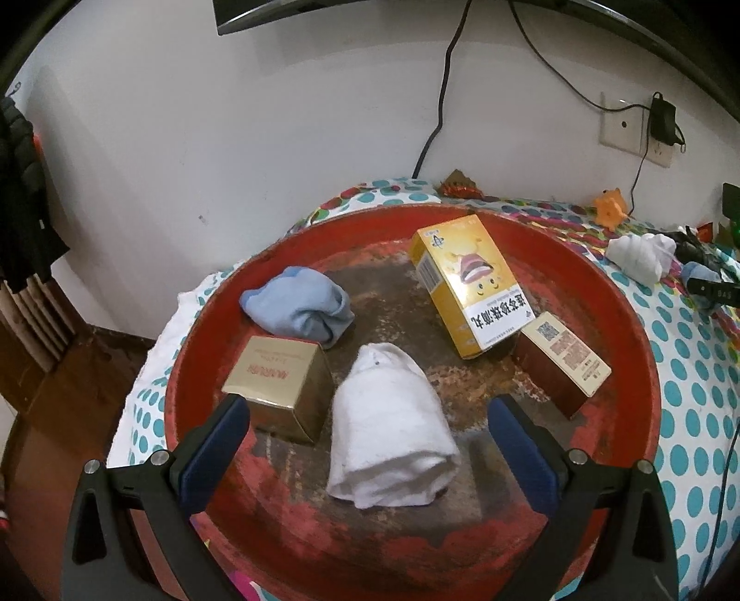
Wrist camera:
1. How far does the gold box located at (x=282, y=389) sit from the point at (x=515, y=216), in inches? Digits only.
13.2
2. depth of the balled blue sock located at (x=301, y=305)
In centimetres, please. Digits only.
17.2
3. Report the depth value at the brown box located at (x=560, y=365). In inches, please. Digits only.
5.2
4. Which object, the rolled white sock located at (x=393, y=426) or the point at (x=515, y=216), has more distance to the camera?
point at (x=515, y=216)
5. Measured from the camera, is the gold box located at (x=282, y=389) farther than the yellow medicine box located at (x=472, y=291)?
Nope.
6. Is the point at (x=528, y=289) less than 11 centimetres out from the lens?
Nope.
